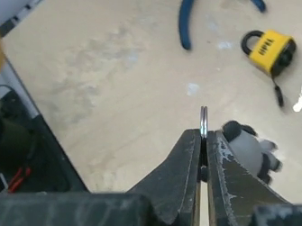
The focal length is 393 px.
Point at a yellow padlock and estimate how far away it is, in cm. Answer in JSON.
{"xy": [270, 51], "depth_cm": 44.6}
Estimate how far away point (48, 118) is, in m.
0.554
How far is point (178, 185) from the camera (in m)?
0.088
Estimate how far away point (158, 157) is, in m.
0.470
